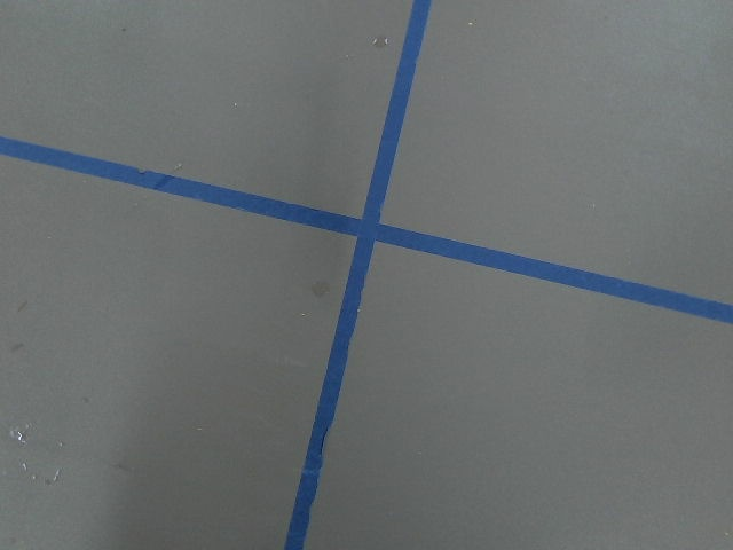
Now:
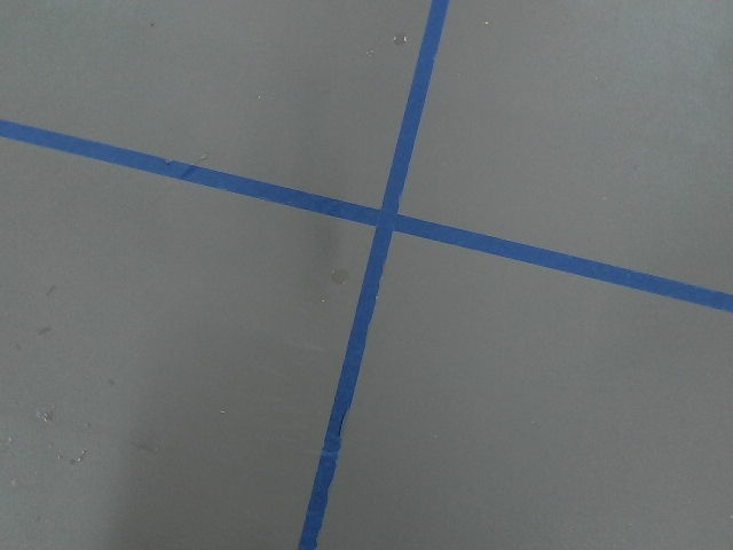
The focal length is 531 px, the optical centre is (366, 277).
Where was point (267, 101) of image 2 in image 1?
[243, 107]
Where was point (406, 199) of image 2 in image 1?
[387, 208]
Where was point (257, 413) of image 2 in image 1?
[235, 430]
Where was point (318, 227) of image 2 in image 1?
[298, 238]
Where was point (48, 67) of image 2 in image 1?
[17, 74]
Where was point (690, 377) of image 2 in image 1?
[682, 390]
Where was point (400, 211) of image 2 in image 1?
[382, 220]
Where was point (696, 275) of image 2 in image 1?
[689, 284]
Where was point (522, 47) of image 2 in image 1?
[508, 48]
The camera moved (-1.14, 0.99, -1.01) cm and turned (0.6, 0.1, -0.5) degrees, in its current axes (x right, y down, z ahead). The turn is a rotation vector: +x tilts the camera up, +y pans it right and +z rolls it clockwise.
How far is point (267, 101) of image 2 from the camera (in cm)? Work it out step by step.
Match in image 1: (243, 107)
Lens distortion: small
With the camera's turn undone = (243, 107) rotated by (-0.6, -0.1, 0.5) degrees = (244, 112)
Disparity in x = 244 - 267 = -23 px
Pixels from centre = 244 - 366 = -122 px
Depth = (focal length × move right - pixels from centre × move ahead) / disparity = (531 × (-1.14) - (-122) × (-1.01)) / (-23) = (-605.34 - 123.22) / (-23) = -728.56 / (-23) = 31.7 cm
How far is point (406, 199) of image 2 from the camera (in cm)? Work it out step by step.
Match in image 1: (387, 208)
Lens distortion: small
With the camera's turn undone = (387, 208) rotated by (-0.6, -0.1, 0.5) degrees = (387, 214)
Disparity in x = 387 - 406 = -19 px
Pixels from centre = 387 - 366 = 21 px
Depth = (focal length × move right - pixels from centre × move ahead) / disparity = (531 × (-1.14) - 21 × (-1.01)) / (-19) = (-605.34 - (-21.21)) / (-19) = -584.13 / (-19) = 30.7 cm
